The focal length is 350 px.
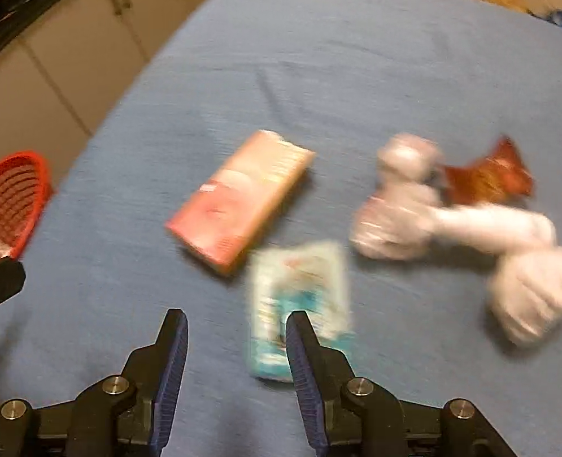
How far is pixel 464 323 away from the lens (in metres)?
0.19

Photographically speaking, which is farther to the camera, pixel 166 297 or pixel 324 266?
pixel 166 297

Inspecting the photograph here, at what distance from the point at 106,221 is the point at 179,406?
16.0 cm

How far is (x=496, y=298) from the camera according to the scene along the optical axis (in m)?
0.16

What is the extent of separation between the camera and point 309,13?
38.8cm

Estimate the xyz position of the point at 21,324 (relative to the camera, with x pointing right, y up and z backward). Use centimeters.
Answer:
(-20.9, -8.1, -21.6)

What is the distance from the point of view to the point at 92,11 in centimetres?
81.9

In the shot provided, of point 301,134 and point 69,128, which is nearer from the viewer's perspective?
point 301,134

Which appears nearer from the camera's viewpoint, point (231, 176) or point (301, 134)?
point (231, 176)

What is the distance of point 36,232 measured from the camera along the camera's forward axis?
0.26 metres

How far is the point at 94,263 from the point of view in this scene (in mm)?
238

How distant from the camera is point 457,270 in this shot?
0.20 meters

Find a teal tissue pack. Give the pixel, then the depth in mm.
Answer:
[300, 291], 191 mm

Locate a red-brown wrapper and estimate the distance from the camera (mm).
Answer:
(489, 175), 202 mm

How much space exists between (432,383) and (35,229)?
341mm

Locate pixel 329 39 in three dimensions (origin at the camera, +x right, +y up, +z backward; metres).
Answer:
(0.061, 0.212, -0.349)

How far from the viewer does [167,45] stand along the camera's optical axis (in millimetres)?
395

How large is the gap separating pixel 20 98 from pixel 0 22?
0.28 m

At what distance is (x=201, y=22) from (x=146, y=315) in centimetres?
40.2

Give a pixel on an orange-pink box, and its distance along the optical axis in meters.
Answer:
[240,201], 0.220 meters
